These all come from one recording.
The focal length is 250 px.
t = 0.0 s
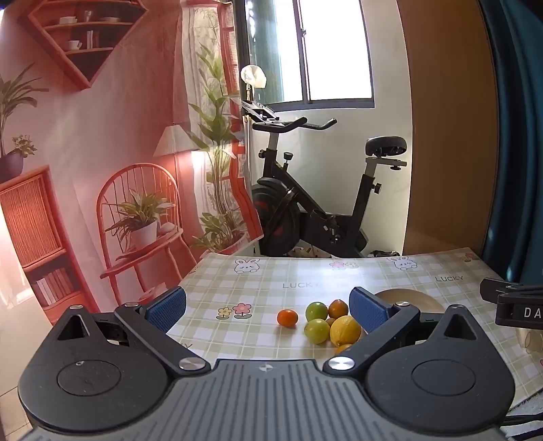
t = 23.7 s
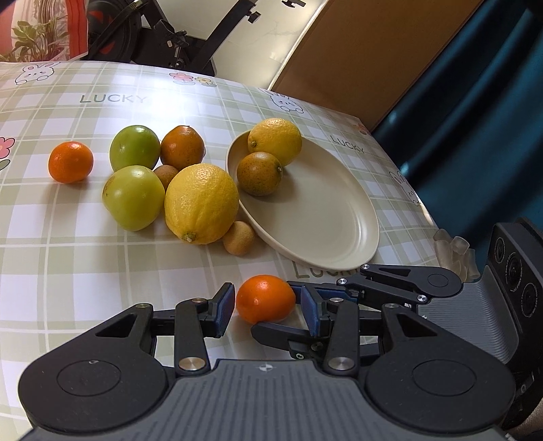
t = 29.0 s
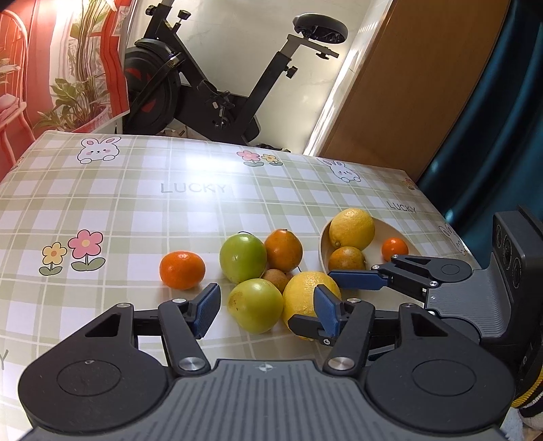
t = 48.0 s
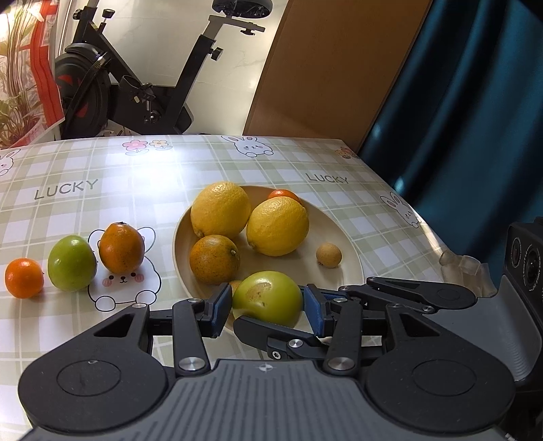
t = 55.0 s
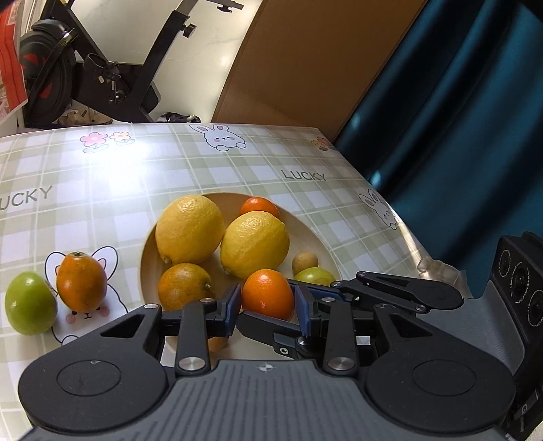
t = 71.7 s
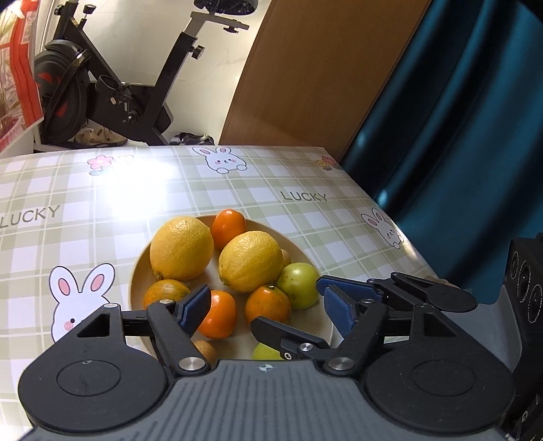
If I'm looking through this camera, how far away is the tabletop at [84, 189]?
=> Around 26.2 cm
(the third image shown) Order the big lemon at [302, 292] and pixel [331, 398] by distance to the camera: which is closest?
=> Pixel [331, 398]
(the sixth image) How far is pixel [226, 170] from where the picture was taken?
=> Around 39.0 cm
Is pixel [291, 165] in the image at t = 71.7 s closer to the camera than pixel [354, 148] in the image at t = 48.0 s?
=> Yes
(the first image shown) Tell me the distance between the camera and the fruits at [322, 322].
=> Around 43.0 cm
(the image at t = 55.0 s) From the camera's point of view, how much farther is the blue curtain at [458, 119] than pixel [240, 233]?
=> Around 16.0 cm
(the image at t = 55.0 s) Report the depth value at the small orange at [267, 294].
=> Around 14.1 cm
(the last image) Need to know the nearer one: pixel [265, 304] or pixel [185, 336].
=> Pixel [185, 336]
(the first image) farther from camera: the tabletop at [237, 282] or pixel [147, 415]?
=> The tabletop at [237, 282]
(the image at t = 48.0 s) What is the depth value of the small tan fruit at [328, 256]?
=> Around 26.4 cm
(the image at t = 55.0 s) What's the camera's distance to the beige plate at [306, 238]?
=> Around 28.1 cm
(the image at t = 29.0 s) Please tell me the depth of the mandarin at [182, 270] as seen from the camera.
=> Around 20.6 cm
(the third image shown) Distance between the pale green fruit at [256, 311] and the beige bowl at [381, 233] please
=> Around 25.1 cm
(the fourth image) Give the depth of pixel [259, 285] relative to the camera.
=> Around 14.8 cm
